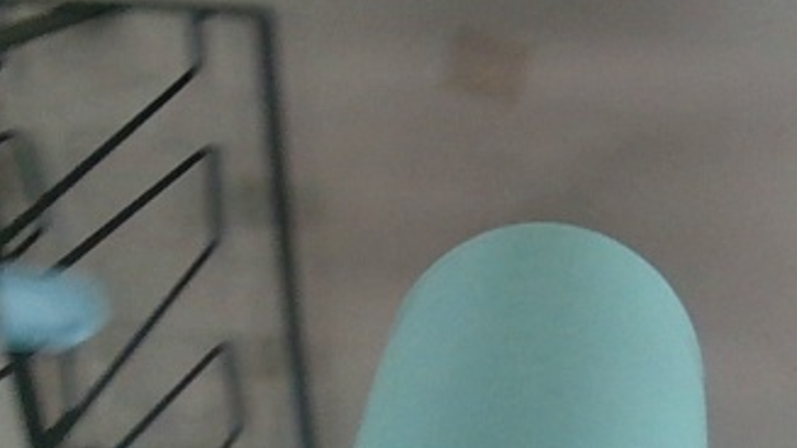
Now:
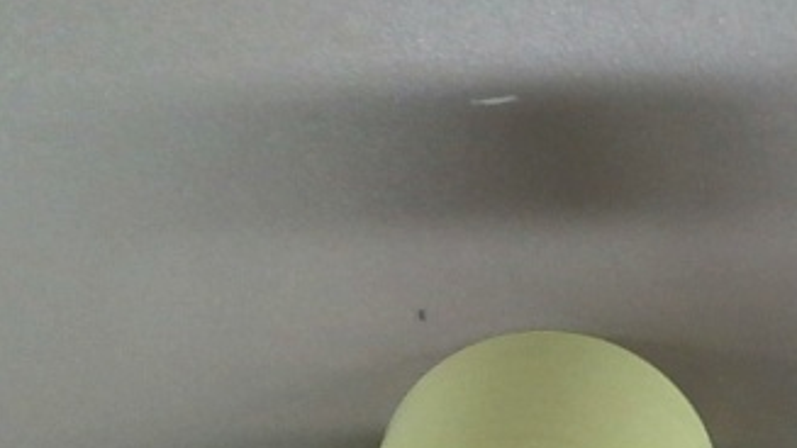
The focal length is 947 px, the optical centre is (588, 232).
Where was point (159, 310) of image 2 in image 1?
out of view
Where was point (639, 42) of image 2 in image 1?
out of view
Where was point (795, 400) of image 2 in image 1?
out of view
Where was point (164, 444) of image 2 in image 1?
out of view
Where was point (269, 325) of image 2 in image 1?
out of view
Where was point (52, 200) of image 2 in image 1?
out of view
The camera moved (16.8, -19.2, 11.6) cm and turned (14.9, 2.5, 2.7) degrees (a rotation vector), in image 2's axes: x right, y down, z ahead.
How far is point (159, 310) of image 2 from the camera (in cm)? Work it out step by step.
In image 1: out of view, so can't triangulate
Depth by eye ≈ 20.3 cm
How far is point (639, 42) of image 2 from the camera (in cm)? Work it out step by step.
In image 1: out of view, so can't triangulate
Depth by eye ≈ 19.3 cm
